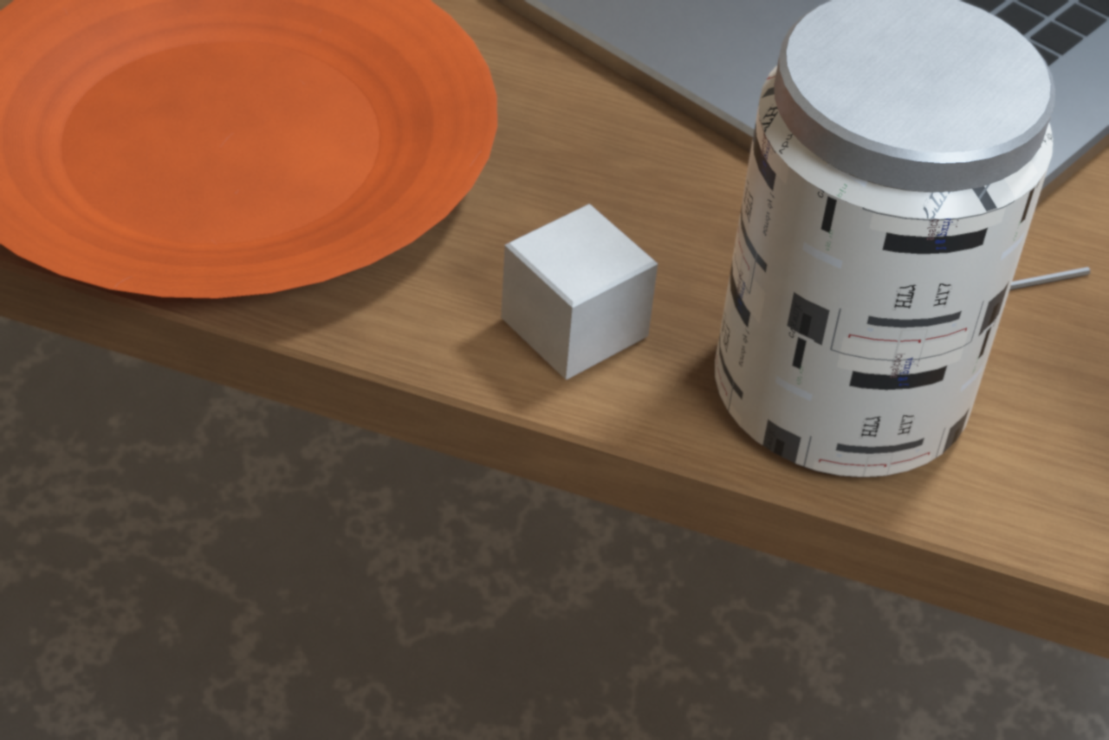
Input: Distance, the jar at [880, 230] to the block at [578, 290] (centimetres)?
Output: ~12.3 cm
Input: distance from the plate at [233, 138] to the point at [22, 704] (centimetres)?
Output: ~99.3 cm
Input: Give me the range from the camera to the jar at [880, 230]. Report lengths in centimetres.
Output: ~56.6 cm
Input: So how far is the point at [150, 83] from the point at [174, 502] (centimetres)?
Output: ~104.9 cm
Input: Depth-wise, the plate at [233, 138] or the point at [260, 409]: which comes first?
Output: The plate at [233, 138]
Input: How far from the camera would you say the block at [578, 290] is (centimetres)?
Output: ~65.2 cm
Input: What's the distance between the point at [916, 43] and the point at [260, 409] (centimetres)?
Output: ~133.8 cm
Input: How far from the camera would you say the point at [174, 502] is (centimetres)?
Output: ~177.3 cm
